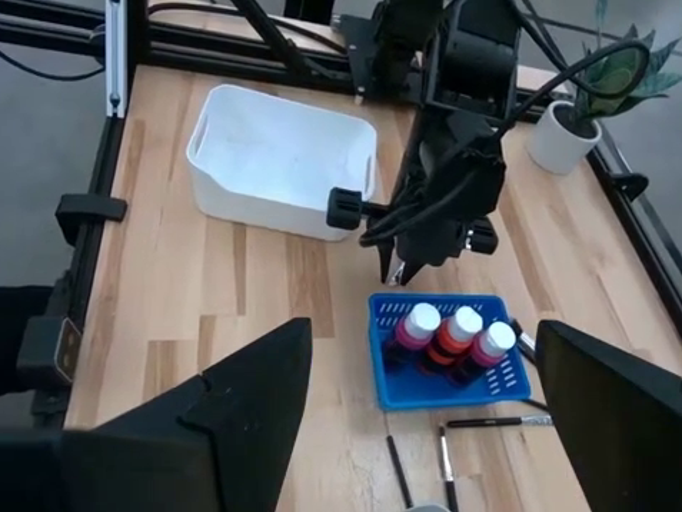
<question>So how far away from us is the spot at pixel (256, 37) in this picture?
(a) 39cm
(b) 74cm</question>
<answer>(b)</answer>
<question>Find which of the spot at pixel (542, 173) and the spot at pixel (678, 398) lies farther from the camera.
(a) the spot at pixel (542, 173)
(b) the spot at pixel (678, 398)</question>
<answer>(a)</answer>
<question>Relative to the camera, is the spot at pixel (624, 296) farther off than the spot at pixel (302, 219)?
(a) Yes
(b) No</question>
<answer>(a)</answer>
